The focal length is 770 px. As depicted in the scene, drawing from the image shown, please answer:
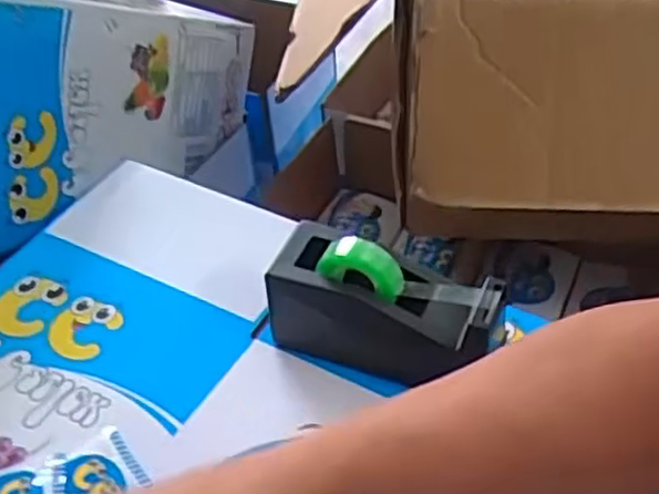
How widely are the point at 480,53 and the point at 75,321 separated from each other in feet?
1.185

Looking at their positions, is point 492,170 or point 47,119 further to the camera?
point 47,119

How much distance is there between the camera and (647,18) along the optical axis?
509 millimetres

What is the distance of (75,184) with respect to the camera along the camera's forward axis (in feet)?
2.464

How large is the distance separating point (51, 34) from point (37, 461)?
36.4 cm

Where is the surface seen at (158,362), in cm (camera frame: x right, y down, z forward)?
(-11.3, 7.8, 52.0)

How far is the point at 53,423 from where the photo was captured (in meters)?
0.492

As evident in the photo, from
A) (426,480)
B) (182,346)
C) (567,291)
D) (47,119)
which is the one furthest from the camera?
(567,291)

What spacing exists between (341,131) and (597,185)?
43.0 centimetres

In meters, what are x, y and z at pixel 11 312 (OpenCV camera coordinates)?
(-0.225, 0.048, 0.563)

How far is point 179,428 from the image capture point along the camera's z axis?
480mm

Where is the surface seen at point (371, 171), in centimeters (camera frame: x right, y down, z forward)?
(5.6, -9.6, 99.9)

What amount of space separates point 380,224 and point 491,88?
0.392 meters

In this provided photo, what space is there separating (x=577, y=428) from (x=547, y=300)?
0.578 meters

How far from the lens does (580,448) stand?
0.994 feet

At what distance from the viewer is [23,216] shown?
0.711 metres

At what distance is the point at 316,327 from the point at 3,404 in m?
0.206

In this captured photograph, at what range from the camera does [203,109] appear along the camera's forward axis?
88.7 centimetres

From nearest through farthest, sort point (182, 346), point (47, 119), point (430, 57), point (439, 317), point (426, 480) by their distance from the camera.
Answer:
point (426, 480) < point (439, 317) < point (182, 346) < point (430, 57) < point (47, 119)

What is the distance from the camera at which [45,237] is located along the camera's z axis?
0.611 m

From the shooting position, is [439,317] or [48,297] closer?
[439,317]

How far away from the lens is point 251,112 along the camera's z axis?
3.245ft
